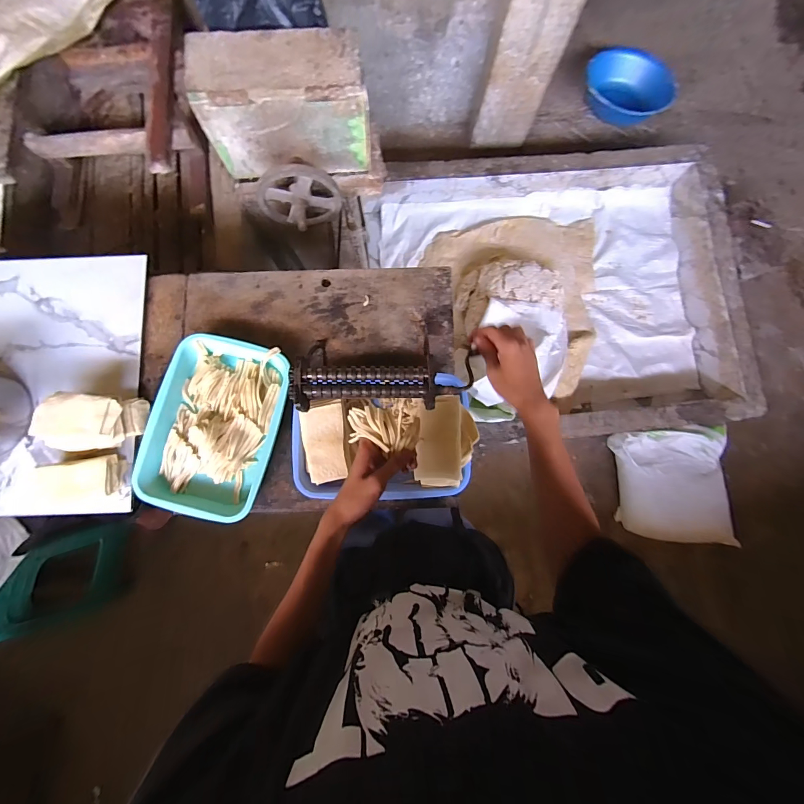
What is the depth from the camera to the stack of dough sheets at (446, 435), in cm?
63.0
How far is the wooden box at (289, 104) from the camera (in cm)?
82.6
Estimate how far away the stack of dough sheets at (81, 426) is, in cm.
63.4
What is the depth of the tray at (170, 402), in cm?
67.0
